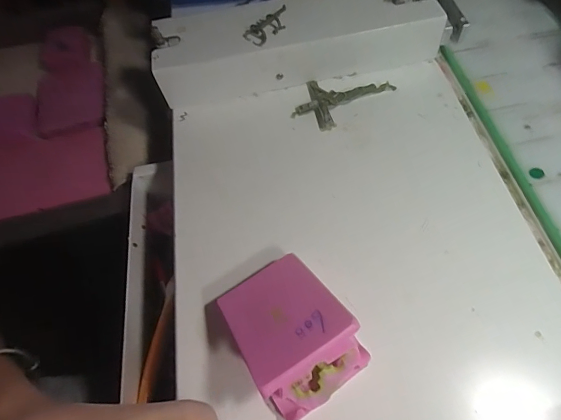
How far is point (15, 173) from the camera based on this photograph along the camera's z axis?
52.4 centimetres

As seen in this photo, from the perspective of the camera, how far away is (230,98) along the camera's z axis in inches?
13.84

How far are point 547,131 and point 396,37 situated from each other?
0.482 ft

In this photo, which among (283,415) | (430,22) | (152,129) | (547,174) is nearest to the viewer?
(283,415)

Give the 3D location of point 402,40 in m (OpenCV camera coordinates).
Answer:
(0.109, -0.150, 0.327)

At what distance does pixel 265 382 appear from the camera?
0.183 meters

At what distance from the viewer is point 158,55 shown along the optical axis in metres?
0.324

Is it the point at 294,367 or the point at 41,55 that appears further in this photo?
the point at 41,55

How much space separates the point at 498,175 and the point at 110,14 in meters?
0.560

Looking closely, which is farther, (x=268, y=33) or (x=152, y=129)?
(x=152, y=129)

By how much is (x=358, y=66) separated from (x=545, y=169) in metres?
0.177

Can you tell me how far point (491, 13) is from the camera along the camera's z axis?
36.6 centimetres

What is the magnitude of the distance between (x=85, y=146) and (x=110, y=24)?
192 millimetres

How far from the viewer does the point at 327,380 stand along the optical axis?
21.2 centimetres

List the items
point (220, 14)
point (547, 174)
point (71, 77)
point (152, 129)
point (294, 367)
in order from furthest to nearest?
point (71, 77)
point (152, 129)
point (220, 14)
point (547, 174)
point (294, 367)

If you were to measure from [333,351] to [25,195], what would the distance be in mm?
518

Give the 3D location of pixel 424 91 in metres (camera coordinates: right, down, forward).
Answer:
(0.130, -0.106, 0.331)

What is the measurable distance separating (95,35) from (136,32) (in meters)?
0.068

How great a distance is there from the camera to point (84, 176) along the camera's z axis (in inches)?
21.23

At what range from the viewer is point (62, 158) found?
1.704ft

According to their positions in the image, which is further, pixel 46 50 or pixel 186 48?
pixel 46 50

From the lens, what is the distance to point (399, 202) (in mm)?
333

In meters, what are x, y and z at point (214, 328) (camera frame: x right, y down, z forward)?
(-0.042, 0.077, 0.254)
